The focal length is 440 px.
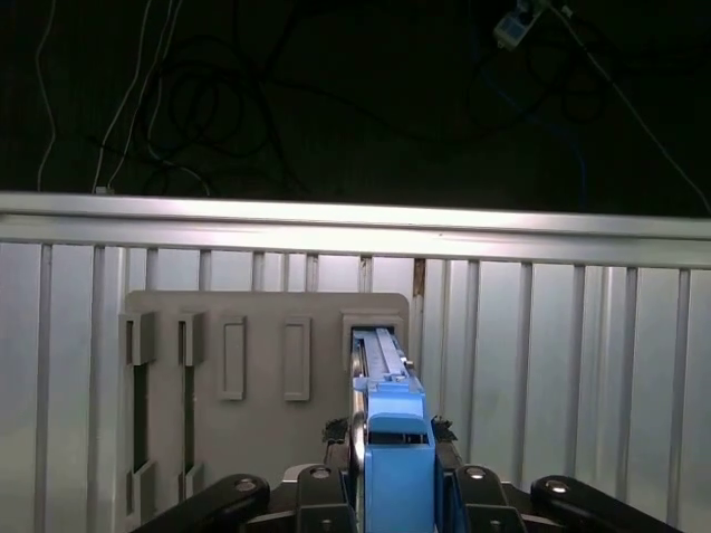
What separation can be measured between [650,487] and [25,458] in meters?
0.47

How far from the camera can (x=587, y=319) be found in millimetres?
329

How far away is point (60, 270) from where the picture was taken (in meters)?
0.33

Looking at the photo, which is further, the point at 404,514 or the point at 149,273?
the point at 149,273

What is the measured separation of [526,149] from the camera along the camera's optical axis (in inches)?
45.83

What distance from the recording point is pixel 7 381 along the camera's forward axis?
32.6 centimetres

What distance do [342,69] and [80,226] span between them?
3.207 feet

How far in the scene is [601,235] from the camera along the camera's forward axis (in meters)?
0.33

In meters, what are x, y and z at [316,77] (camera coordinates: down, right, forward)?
(-0.495, -0.103, 1.161)

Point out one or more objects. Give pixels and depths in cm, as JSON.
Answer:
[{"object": "slatted metal table", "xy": [556, 355], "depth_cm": 32.9}, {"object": "disk", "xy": [390, 419], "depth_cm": 13.2}, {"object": "grey holder plate", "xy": [253, 334], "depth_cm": 31.8}]

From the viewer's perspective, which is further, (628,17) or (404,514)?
(628,17)

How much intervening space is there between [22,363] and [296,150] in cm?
92.7

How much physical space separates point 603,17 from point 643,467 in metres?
1.23

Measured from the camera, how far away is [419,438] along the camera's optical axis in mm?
133

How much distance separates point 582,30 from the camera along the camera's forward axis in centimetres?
115.4

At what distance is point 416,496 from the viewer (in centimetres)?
12.5

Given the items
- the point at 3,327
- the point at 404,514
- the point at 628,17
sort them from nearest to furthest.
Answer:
the point at 404,514, the point at 3,327, the point at 628,17

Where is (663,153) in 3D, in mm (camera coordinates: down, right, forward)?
(-300, 819, 1165)
